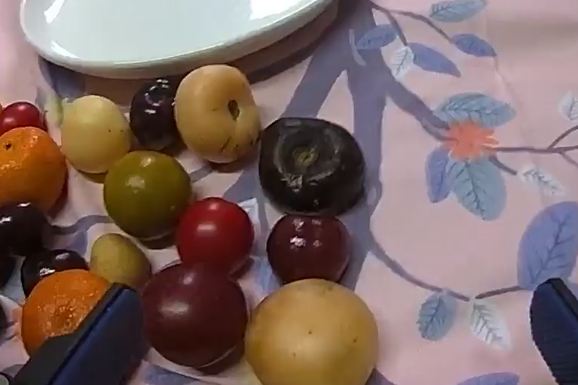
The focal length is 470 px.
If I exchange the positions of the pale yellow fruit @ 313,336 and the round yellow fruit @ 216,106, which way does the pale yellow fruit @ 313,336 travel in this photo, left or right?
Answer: Left.
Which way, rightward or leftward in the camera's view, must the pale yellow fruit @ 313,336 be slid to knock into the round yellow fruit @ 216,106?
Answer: Leftward.
